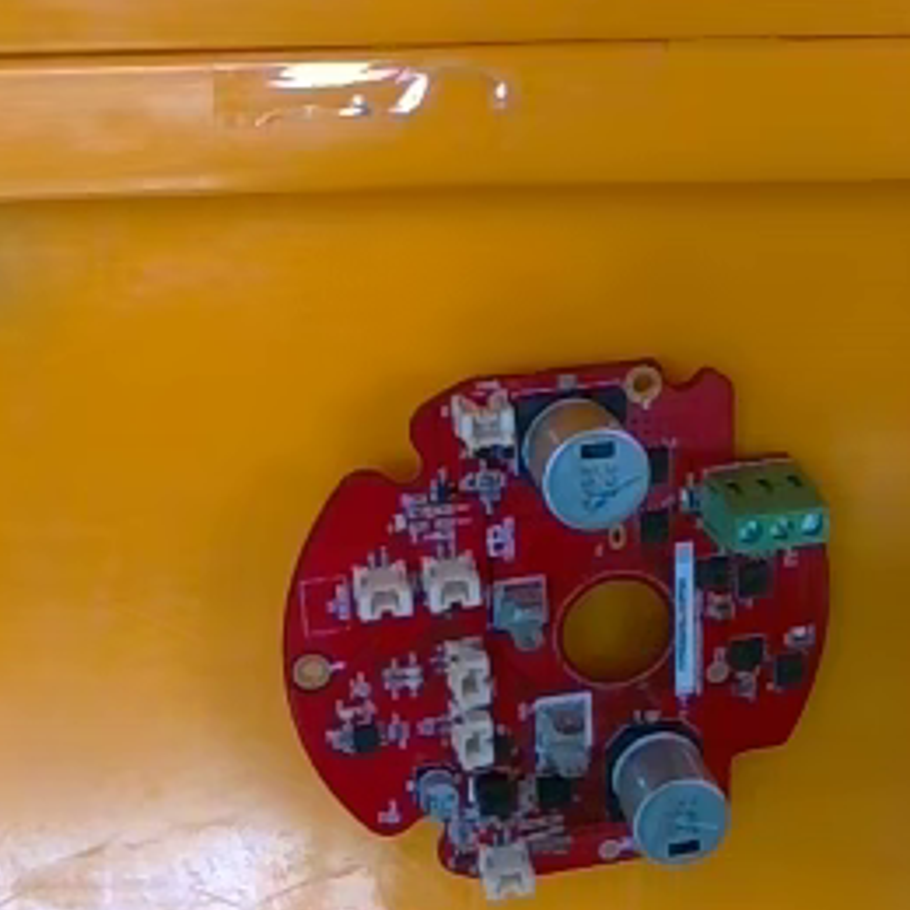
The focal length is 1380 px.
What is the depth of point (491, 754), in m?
0.22
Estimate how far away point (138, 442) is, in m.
0.23
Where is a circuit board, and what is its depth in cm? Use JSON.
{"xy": [435, 642], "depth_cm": 22.0}
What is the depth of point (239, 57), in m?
0.14
